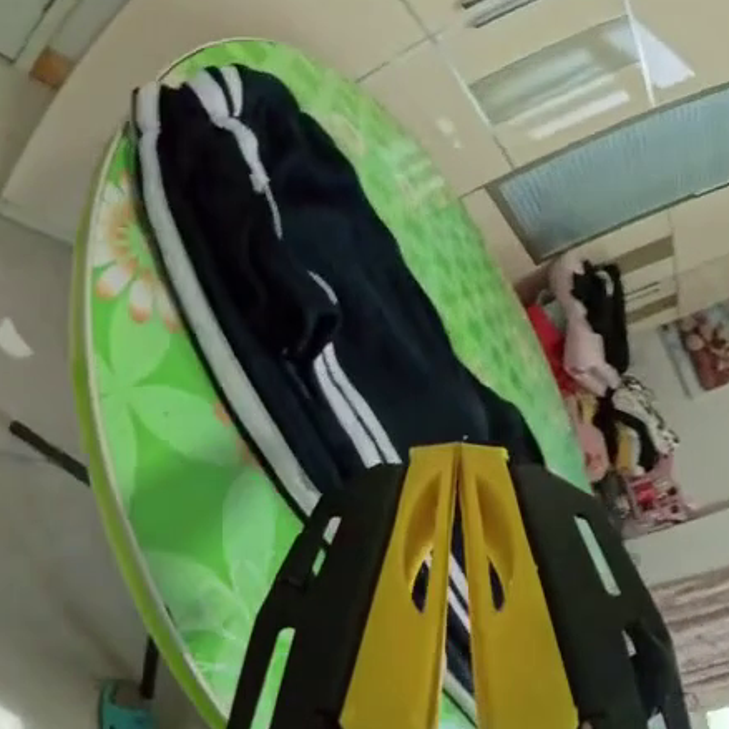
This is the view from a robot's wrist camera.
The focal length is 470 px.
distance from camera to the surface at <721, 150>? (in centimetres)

126.8cm

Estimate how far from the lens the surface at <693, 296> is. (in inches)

84.3in

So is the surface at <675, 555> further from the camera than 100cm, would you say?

yes

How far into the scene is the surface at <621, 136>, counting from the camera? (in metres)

1.258m

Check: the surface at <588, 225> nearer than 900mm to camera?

no

